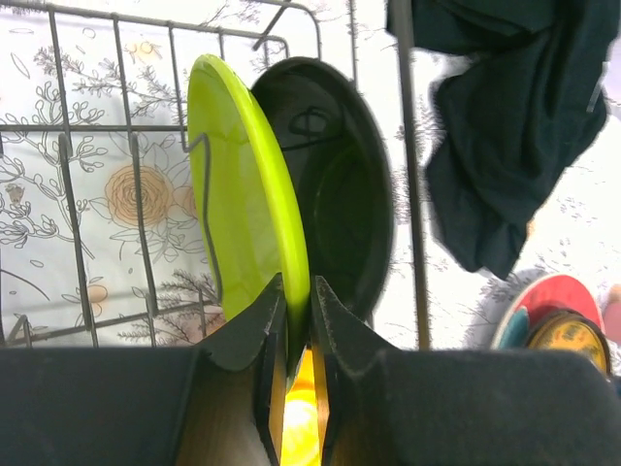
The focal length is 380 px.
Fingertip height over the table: 5.0 inches
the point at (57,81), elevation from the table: 0.0 inches
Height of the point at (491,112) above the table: 1.5 inches
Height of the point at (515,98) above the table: 2.1 inches
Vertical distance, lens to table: 10.2 inches
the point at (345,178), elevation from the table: 4.7 inches
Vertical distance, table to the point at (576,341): 1.2 inches
